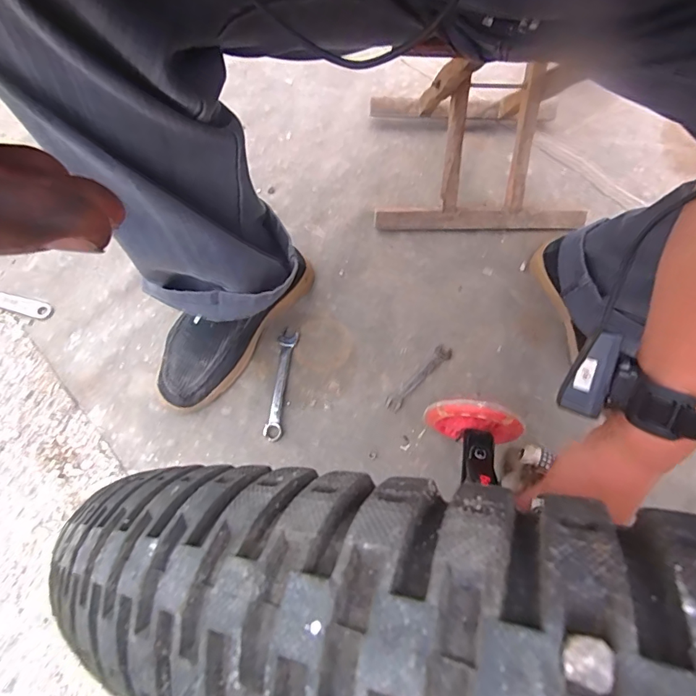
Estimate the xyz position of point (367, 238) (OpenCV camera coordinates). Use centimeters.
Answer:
(3.0, -16.7, 67.8)

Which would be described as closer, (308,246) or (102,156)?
(102,156)

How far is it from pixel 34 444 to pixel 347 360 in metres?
0.403

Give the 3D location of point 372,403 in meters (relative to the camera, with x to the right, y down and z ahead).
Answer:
(0.032, 0.073, 0.582)

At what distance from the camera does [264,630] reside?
7.3cm

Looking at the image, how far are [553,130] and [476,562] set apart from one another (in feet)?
2.918

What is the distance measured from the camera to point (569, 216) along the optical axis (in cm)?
68.3

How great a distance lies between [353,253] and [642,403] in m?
0.438

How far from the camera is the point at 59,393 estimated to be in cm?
57.9

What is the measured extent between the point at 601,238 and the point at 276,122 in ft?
1.853

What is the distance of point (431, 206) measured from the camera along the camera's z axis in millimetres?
676

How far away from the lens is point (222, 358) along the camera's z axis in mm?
547

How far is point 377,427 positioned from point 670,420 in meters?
0.324

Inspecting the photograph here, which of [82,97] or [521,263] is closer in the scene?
[82,97]

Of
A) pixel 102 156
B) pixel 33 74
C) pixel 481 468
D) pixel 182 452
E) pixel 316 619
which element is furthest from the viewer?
pixel 182 452

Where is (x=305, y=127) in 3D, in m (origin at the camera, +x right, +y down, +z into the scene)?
(-0.074, -0.387, 0.780)

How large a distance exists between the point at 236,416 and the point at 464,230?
43.5 centimetres

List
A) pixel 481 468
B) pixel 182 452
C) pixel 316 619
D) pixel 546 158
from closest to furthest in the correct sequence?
pixel 316 619
pixel 481 468
pixel 182 452
pixel 546 158

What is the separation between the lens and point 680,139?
782 millimetres

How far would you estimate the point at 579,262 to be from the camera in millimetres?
546

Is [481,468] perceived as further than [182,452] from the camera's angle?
No

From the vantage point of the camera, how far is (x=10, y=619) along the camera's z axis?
0.477 meters

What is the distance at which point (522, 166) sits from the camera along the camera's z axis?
0.637m
